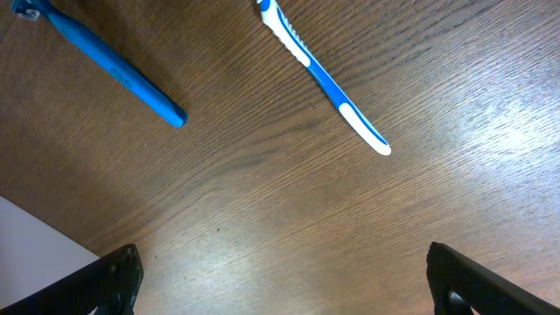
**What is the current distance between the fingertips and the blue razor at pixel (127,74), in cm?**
15.0 cm.

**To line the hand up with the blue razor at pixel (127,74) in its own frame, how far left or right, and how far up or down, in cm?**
Left: 9.4 cm and up: 4.5 cm.

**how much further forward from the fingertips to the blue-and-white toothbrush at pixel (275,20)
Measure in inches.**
3.8 in.

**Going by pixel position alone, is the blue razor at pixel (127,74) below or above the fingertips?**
Above.

